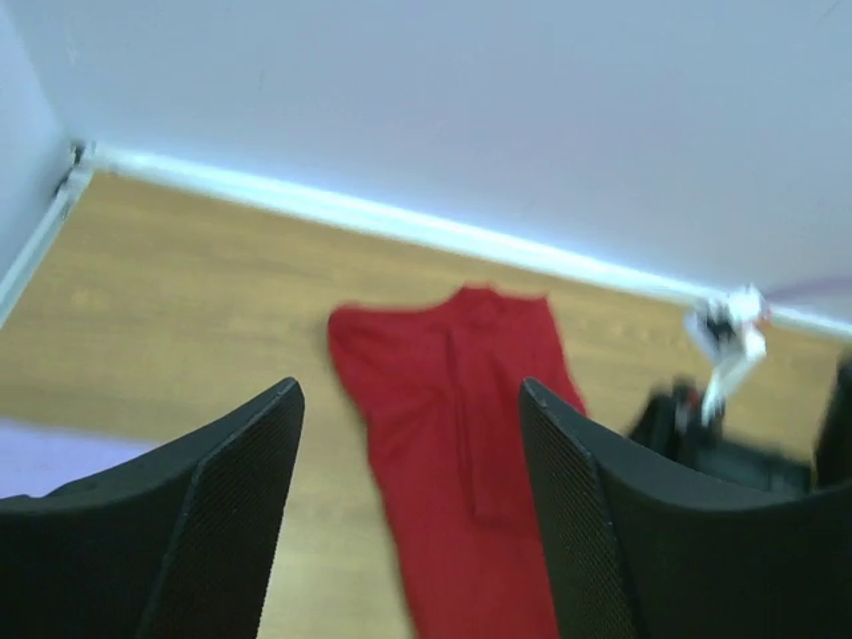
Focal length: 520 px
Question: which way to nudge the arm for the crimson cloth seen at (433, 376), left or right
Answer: Going by the photo, right.

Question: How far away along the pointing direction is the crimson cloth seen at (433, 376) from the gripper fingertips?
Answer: The crimson cloth seen at (433, 376): 0.205 m.

